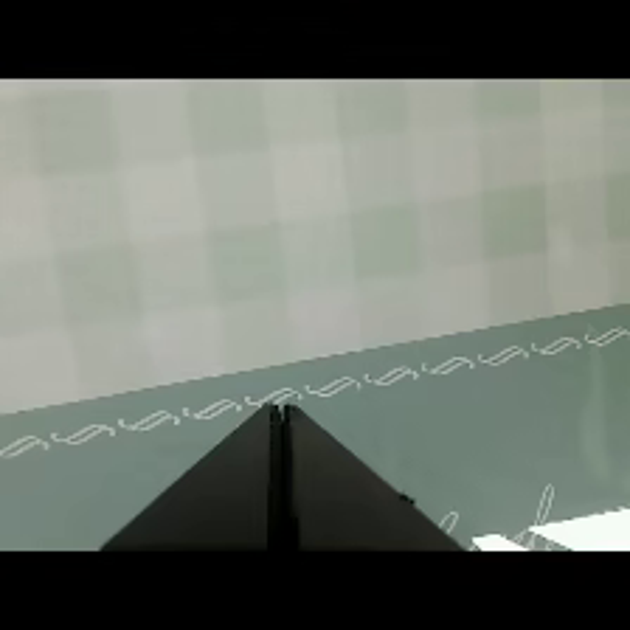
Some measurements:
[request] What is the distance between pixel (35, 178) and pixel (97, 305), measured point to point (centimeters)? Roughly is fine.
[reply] about 7 cm
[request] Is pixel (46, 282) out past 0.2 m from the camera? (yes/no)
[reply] yes
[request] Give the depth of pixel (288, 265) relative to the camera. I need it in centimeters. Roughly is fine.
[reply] about 37 cm
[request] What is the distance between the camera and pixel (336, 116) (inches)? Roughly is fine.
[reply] about 14 in
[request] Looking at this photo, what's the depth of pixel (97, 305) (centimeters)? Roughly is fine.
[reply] about 36 cm
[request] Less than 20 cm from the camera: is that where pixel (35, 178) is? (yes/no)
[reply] no
